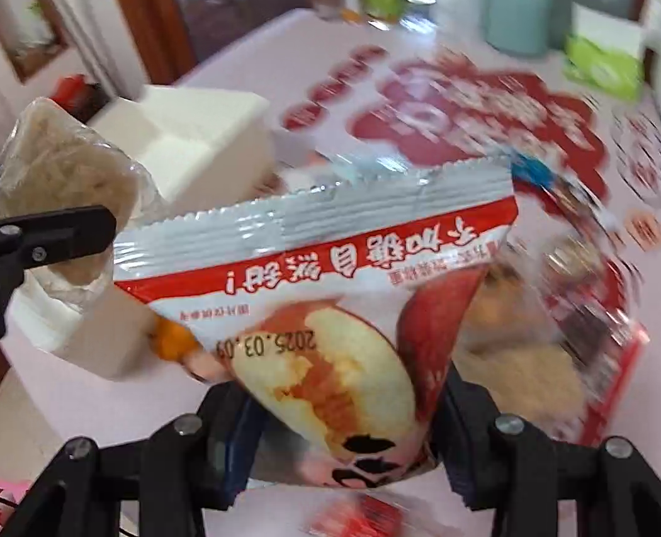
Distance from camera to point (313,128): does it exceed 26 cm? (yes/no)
yes
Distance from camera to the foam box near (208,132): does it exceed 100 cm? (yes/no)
no
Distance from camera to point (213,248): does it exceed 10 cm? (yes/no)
no
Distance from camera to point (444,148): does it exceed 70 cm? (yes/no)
no
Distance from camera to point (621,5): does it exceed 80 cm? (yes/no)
no
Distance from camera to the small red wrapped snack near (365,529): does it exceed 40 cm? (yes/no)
no
